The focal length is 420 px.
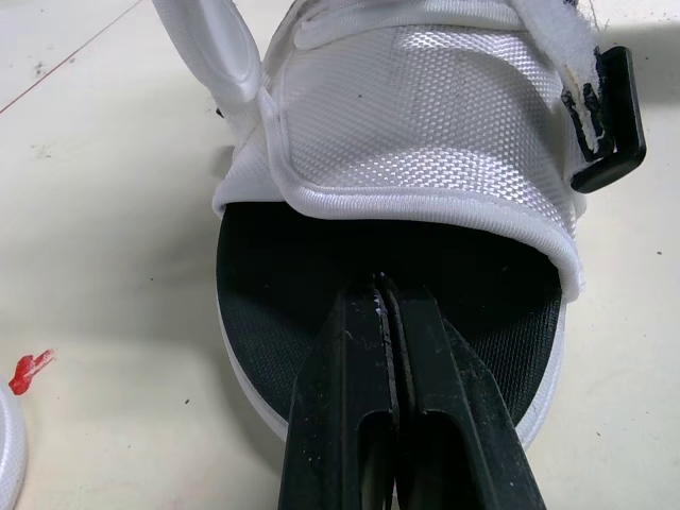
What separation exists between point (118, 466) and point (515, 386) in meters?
0.092

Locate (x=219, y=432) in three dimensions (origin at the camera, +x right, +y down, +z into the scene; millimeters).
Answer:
(-29, 40, 95)

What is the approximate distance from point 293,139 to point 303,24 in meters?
0.041

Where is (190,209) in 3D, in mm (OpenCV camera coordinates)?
(-53, -16, 143)

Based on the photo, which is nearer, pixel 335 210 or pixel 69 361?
pixel 335 210

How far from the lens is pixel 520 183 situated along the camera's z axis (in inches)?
3.45

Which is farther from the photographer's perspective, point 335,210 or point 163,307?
point 163,307

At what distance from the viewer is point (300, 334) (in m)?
0.103

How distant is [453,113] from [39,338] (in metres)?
0.127

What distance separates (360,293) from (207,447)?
53 mm

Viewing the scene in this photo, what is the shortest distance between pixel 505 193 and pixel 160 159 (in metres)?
0.136

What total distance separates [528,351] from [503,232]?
0.106 ft

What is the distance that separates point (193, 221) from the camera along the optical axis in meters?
0.138

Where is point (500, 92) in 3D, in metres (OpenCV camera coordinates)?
(0.035, -0.037, 0.094)

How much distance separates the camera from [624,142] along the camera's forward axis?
3.22 inches

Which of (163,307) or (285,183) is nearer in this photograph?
(285,183)

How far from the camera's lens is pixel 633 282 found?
111 millimetres

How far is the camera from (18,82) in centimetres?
23.1

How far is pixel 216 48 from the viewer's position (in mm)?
87

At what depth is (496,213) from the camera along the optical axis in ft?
0.271

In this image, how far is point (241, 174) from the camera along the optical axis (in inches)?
4.57
